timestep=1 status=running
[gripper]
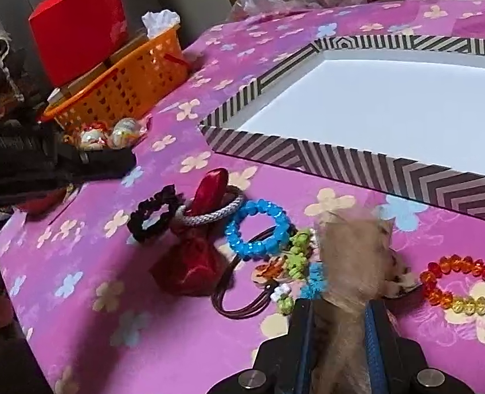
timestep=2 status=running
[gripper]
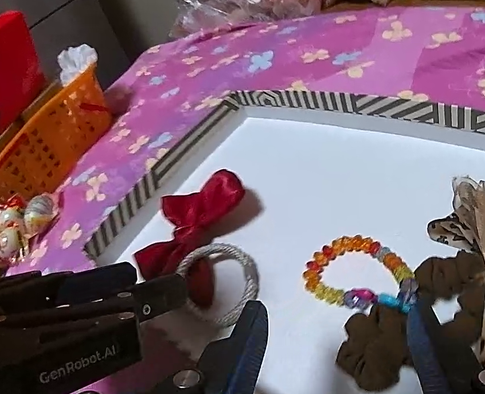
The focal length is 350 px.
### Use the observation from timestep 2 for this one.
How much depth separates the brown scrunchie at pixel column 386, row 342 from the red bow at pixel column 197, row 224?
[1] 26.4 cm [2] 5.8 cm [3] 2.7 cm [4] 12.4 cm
[4] 12.4 cm

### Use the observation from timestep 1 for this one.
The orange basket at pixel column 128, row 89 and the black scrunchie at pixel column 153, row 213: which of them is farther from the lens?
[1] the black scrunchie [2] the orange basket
[2] the orange basket

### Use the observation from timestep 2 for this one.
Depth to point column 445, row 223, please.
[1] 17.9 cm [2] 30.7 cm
[1] 17.9 cm

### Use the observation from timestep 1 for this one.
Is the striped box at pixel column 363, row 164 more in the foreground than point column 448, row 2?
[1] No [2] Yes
[2] Yes

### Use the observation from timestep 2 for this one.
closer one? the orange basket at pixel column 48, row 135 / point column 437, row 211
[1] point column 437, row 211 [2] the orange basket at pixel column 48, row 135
[1] point column 437, row 211

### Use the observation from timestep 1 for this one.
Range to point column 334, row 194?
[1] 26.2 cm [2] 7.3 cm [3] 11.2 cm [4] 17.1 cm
[1] 26.2 cm

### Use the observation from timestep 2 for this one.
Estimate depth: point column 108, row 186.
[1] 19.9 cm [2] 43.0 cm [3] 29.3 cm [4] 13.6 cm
[2] 43.0 cm

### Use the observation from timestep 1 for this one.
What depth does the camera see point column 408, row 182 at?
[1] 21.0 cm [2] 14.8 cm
[1] 21.0 cm

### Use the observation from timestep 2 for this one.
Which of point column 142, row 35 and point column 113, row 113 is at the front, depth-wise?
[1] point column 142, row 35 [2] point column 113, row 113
[2] point column 113, row 113

